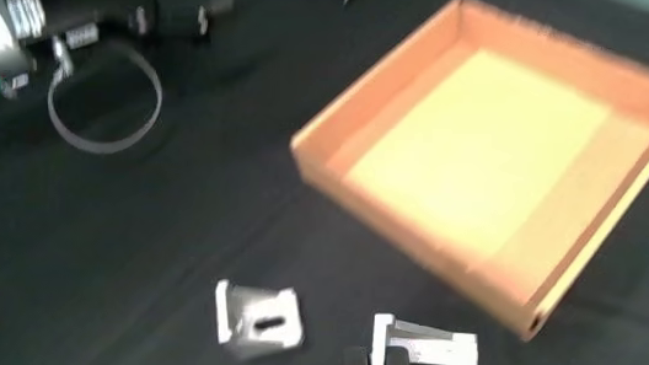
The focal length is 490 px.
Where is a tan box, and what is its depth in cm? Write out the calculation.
Pixel: (497, 144)
Edge pixels: (391, 53), (619, 218)
Span in the image = sqrt((619 - 391)^2 + (218 - 53)^2) = 281 px
Actual span: about 20.2 cm
Distance from the camera = focal length * actual span / span in the image = 490 * 20.2 / 281 = 35.2 cm
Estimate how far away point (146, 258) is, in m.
0.35
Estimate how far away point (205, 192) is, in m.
0.38
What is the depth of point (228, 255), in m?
0.35
